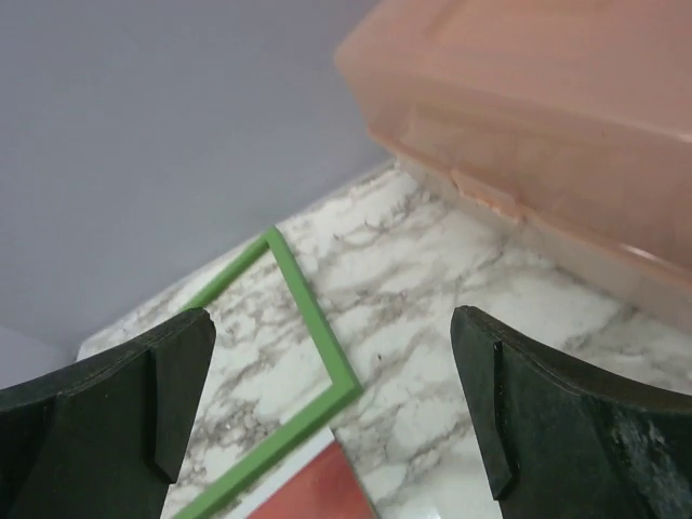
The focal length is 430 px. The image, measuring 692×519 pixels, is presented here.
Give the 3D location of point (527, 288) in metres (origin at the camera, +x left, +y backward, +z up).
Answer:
(-0.173, -0.411, -0.026)

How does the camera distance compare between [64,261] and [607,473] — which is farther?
[64,261]

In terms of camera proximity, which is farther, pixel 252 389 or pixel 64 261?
pixel 64 261

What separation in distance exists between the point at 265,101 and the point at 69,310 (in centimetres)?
60.9

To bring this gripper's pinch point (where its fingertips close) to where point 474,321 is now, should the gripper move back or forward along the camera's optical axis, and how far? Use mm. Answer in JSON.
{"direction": "back", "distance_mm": 22}

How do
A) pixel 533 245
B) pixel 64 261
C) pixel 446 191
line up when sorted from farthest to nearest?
pixel 64 261 → pixel 446 191 → pixel 533 245

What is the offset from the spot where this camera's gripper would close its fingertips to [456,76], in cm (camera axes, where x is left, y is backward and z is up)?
(-8.1, -14.4, 14.8)

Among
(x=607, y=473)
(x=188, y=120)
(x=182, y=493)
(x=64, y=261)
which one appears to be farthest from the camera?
(x=64, y=261)

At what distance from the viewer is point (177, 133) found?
57.7cm

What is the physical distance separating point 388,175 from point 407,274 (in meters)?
0.183

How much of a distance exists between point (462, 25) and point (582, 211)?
0.170 meters

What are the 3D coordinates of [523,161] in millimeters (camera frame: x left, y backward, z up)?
(-119, -288, 68)

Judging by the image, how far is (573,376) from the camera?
8.3 cm

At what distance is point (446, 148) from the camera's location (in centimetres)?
36.8

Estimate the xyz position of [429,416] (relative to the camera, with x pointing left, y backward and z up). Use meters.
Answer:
(-0.076, -0.396, -0.145)

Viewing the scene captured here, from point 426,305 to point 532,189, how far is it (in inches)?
7.65

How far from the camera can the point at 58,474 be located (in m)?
0.070

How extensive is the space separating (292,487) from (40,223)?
1.877ft

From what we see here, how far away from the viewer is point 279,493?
434 millimetres

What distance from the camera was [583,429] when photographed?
0.068 m

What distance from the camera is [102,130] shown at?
1.838ft

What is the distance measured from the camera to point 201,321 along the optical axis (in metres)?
0.136

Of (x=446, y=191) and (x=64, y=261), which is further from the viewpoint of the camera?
(x=64, y=261)

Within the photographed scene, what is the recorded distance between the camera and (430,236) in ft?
1.685

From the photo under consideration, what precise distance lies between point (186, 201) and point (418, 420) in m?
0.484

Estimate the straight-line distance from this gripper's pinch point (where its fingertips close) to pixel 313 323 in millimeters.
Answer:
377

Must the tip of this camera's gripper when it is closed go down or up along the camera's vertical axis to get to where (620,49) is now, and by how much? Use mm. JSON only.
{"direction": "up", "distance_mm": 134}
